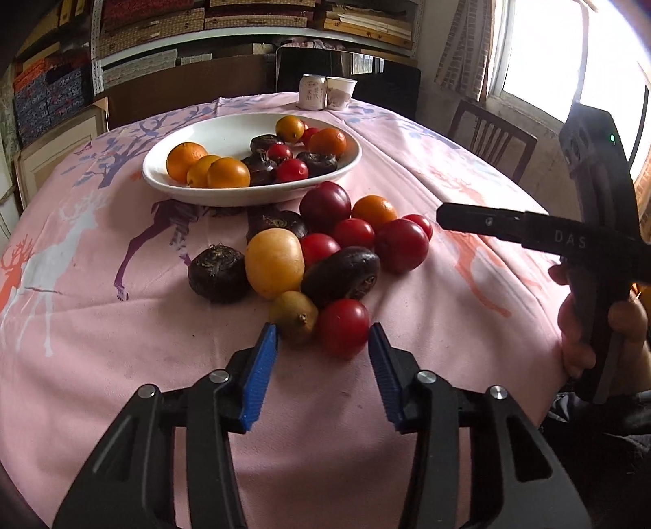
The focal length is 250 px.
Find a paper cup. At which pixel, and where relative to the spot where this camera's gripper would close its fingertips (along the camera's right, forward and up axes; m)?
(341, 93), offset (0.045, 0.356, 0.447)

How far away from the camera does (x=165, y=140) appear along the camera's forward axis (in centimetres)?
24.9

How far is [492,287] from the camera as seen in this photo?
6.83 inches

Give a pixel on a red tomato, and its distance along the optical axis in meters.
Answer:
(342, 328), 0.121 meters

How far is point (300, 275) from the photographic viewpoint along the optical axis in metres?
0.136

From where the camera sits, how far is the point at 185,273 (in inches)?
6.35

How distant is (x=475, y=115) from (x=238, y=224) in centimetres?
101.1

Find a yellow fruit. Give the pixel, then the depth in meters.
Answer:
[275, 262], 0.130 meters

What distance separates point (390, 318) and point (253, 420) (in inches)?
4.20

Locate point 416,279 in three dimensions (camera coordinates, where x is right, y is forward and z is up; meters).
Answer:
(0.070, 0.176, -0.009)

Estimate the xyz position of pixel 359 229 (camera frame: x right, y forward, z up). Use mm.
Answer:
(26, 172, 27)

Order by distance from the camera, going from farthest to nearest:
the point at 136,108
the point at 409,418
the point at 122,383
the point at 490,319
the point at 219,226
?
the point at 136,108, the point at 219,226, the point at 490,319, the point at 122,383, the point at 409,418

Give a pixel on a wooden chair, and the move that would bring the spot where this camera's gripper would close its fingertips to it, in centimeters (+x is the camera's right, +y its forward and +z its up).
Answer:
(492,138), offset (65.2, 57.2, 53.2)

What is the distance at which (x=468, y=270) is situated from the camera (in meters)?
0.187

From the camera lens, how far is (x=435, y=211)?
248 millimetres

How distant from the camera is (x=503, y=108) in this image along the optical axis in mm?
939

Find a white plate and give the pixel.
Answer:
(175, 184)

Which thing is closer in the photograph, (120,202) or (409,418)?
(409,418)

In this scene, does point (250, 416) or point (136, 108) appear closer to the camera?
point (250, 416)

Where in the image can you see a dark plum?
(326,201)

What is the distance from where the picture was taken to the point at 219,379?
74 millimetres

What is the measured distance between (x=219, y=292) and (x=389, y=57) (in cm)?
170.1

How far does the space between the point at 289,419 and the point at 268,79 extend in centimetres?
137.5
